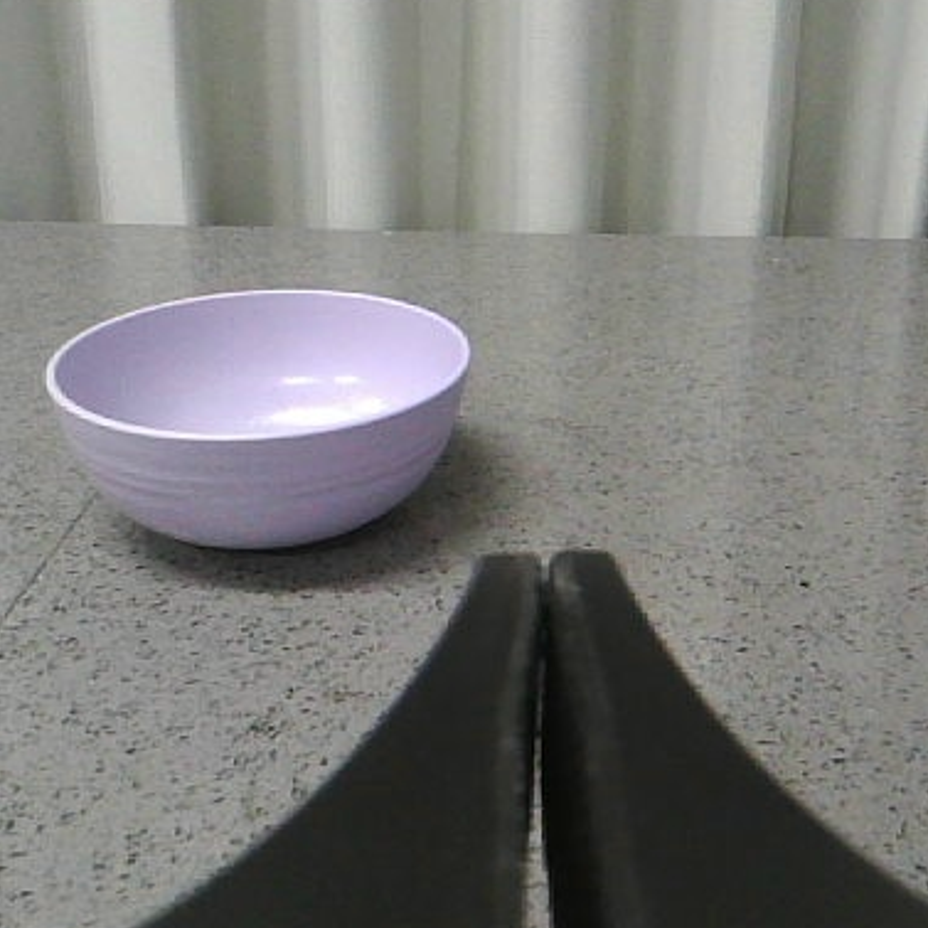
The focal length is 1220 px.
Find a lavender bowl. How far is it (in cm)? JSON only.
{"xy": [338, 377], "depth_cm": 45.7}
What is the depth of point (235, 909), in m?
0.062
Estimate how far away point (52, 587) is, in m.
0.370
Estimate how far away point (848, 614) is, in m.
0.367
